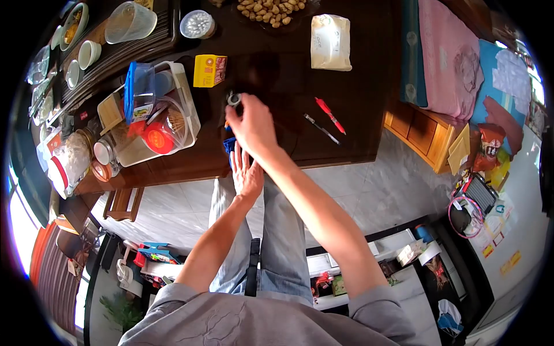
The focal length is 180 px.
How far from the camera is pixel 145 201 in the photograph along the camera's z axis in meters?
1.367

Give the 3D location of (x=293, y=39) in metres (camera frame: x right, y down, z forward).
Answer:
(0.045, -0.633, 0.673)

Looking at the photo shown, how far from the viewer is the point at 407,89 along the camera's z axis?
0.682m

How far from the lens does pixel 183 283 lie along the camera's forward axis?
0.764 ft

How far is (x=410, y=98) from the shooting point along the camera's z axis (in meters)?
0.698

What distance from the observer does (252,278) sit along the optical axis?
415 millimetres

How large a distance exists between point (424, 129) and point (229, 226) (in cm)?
95.4

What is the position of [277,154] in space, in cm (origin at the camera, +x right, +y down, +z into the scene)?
(-1.0, -3.0, 30.5)

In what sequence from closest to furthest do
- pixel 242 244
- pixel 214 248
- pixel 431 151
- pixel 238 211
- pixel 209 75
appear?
1. pixel 209 75
2. pixel 214 248
3. pixel 238 211
4. pixel 242 244
5. pixel 431 151

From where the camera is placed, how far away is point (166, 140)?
1.095 ft

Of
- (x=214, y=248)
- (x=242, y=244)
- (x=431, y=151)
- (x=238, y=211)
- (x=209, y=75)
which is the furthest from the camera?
(x=431, y=151)

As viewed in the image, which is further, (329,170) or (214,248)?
(329,170)

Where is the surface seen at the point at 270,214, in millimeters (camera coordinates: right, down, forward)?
(-49, 156, 650)

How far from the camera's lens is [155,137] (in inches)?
12.70

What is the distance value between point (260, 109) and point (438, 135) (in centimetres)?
81.0

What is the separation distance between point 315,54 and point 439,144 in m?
0.714

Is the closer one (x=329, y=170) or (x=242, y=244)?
(x=242, y=244)

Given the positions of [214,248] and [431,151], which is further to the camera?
[431,151]

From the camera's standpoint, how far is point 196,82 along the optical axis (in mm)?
278

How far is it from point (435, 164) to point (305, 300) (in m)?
0.823

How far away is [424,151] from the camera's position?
704mm

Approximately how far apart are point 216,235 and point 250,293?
0.622ft

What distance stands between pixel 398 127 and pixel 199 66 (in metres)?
1.066
